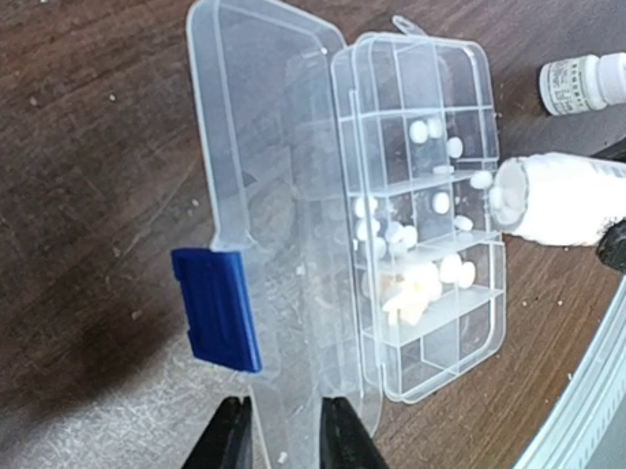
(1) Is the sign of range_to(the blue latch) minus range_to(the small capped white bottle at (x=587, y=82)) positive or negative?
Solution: negative
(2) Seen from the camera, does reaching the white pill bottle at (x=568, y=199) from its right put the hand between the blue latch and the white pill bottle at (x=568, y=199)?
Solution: no
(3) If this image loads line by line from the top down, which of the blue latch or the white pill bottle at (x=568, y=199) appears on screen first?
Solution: the white pill bottle
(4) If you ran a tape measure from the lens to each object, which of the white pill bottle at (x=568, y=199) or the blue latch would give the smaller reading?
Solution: the blue latch
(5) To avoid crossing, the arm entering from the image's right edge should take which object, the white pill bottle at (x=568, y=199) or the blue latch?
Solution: the white pill bottle
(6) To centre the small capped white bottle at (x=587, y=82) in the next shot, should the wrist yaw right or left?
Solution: right
